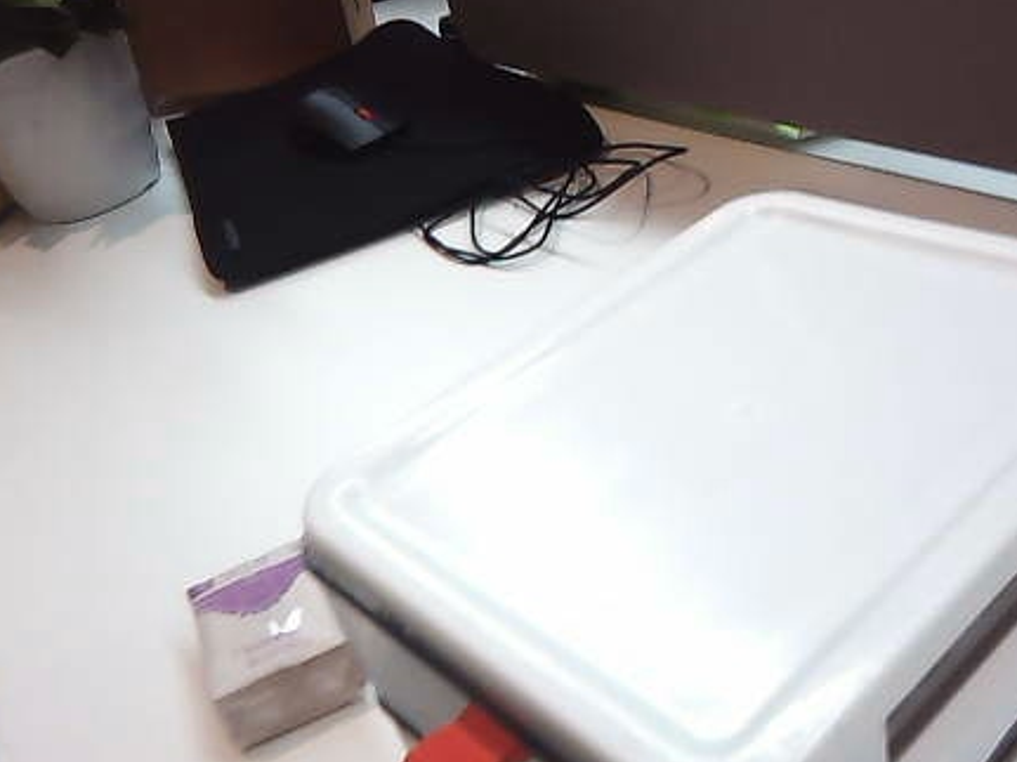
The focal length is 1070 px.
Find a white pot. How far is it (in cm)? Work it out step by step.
Position in the image: (57, 126)
Endpoints: (26, 53), (69, 220)
Size in the image = sqrt((69 - 26)^2 + (220 - 53)^2) = 172 px
Physical size ≈ 13.6 cm
Depth = focal length * physical size / size in the image = 1070 * 13.6 / 172 = 84.6 cm
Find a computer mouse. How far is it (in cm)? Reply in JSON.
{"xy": [331, 112], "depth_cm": 80.5}
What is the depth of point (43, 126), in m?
0.81
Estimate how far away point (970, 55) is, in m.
0.55
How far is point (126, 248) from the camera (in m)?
0.81
